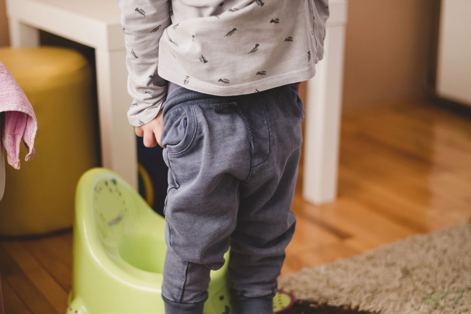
Under 9 feet from the camera, the spot at pixel x=130, y=215? Answer in JSON.
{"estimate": true}
How far back from the lens is the gray jogger pants (feet)? Answer in JSON.
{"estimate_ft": 4.0}
Find the depth of the yellow cylindrical stool. [feet] Answer in JSON.
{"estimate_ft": 5.5}
Need to know the nearer one: the green potty chair or the spot at pixel x=46, y=123. Answer in JSON.
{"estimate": "green potty chair"}
Compare the depth of the spot at pixel x=60, y=188 and the spot at pixel x=89, y=288. Which is farther? Answer in JSON.
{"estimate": "spot at pixel x=60, y=188"}
The gray jogger pants near x=228, y=195 from the green potty chair near x=134, y=271, distance (feet)? Answer in JSON.
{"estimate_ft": 0.9}
